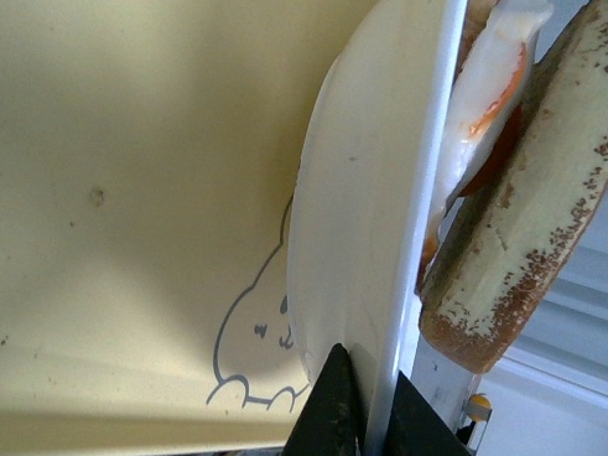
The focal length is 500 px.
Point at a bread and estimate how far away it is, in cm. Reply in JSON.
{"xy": [515, 232], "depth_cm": 10.7}
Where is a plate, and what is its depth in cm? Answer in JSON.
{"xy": [373, 136], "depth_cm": 8.9}
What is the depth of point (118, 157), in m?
0.10
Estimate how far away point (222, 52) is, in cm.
11.5
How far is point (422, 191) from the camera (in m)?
0.07
